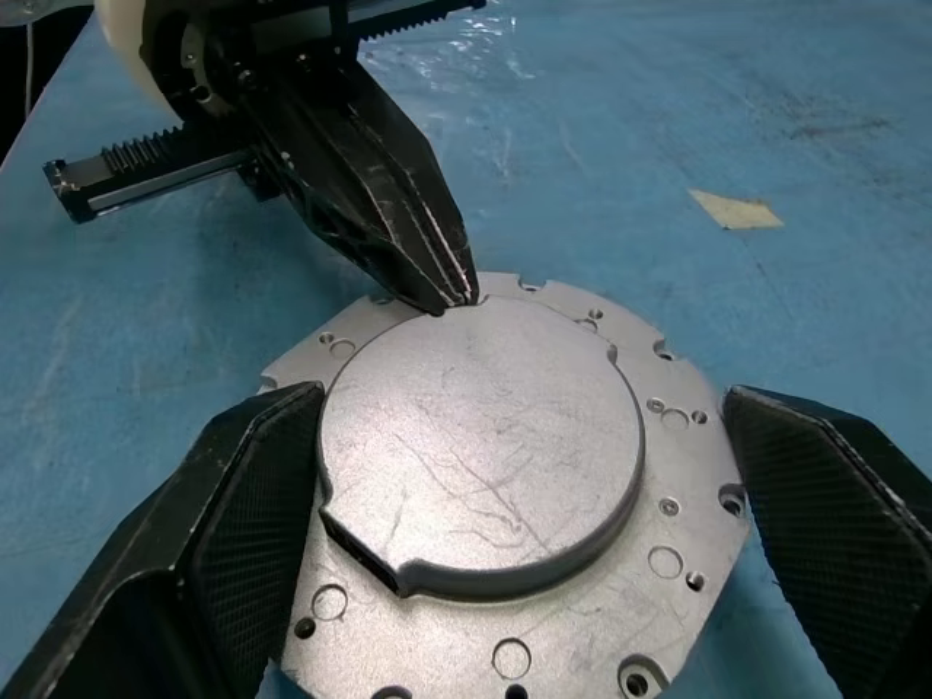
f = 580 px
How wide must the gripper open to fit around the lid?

5.0 centimeters

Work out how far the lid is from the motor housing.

3.2 centimeters

